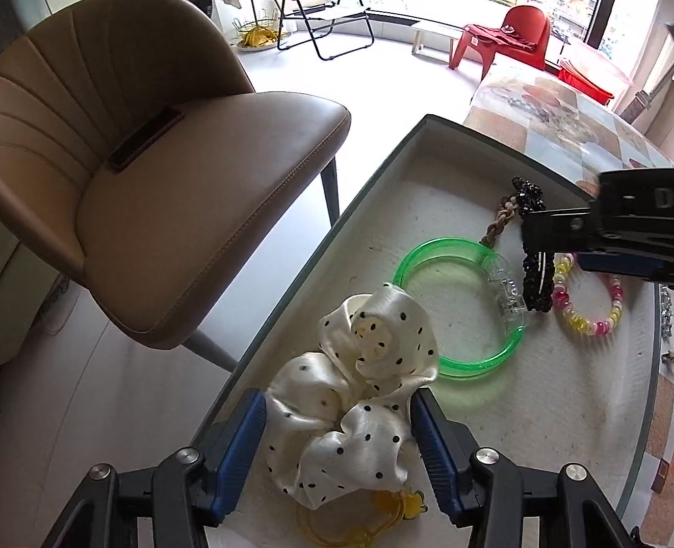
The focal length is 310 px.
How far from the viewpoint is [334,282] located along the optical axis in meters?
0.169

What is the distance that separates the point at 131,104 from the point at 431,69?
1.526 meters

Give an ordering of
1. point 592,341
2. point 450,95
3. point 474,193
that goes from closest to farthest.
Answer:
1. point 592,341
2. point 474,193
3. point 450,95

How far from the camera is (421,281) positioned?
0.564 feet

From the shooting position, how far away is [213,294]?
354 millimetres

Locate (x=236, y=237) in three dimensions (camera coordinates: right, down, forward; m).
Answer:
(-0.120, -0.046, 0.363)

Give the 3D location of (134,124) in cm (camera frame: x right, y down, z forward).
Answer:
(-41.2, -32.4, 50.1)

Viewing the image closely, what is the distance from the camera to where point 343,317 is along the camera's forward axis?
4.83 inches

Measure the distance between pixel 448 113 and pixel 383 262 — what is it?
51.81 inches

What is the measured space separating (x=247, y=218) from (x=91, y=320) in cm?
85.0

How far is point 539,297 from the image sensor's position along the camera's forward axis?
151 mm

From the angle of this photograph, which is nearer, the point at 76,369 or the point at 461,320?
the point at 461,320

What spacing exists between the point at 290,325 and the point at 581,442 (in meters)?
0.180

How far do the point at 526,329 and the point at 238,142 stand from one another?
1.471ft

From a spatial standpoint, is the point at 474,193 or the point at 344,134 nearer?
the point at 474,193

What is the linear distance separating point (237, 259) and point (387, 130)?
98.3 cm

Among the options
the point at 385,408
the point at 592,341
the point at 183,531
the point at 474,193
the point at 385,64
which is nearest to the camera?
the point at 183,531

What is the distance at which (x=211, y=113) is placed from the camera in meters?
0.491

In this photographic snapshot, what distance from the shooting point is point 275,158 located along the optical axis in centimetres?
41.8

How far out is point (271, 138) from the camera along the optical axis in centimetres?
44.1

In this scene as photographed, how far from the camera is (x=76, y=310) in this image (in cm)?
82.0

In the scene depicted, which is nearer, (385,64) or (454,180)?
(454,180)

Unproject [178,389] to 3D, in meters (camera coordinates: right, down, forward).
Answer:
(-0.414, 0.287, 0.704)
